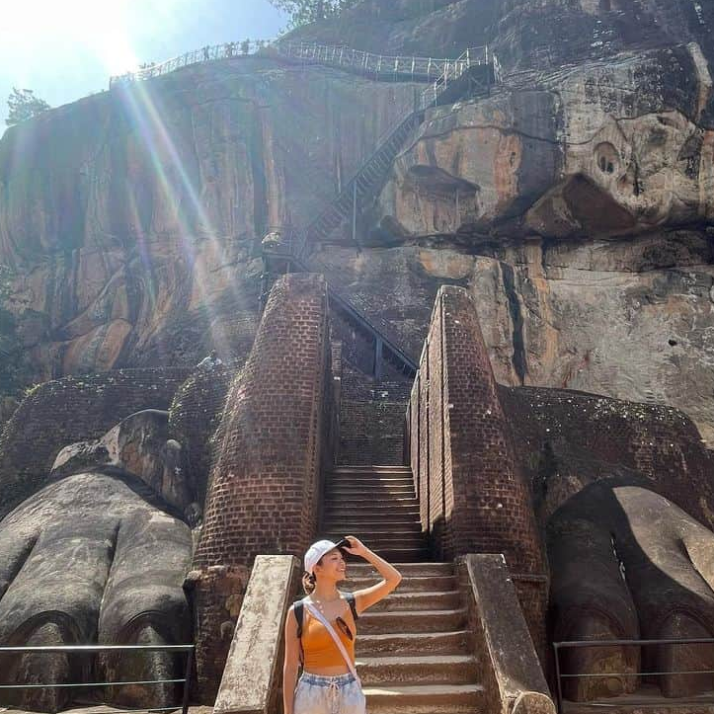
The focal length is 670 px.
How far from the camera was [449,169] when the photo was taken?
937 inches

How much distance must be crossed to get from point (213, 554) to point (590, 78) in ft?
72.0

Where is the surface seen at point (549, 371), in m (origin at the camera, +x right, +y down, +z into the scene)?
(6.42, 0.50, 21.88)

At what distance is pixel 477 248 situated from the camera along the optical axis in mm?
24081

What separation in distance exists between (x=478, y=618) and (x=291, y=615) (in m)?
2.90

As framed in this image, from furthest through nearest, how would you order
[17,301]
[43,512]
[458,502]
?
[17,301] → [43,512] → [458,502]

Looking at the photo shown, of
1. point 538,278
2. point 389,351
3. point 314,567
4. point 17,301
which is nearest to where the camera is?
point 314,567

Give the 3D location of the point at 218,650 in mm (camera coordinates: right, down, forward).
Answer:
(-1380, 2951, 6710)

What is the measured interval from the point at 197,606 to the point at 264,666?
2371mm

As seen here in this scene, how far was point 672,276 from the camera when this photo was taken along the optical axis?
907 inches

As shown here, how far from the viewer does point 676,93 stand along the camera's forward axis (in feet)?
73.2

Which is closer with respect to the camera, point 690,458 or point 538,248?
point 690,458

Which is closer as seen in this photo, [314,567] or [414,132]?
[314,567]

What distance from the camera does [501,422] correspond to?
7.92 metres

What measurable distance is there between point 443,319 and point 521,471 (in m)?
2.31

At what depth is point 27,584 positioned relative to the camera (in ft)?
28.8

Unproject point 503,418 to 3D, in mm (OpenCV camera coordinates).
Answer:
(1788, 751, 8036)

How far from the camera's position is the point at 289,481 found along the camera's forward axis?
24.2 feet

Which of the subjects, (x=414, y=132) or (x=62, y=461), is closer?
(x=62, y=461)

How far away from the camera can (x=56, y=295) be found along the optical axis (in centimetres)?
2943

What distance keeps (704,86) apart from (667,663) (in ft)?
70.0

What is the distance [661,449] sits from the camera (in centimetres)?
1123

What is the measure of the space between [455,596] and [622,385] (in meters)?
17.3
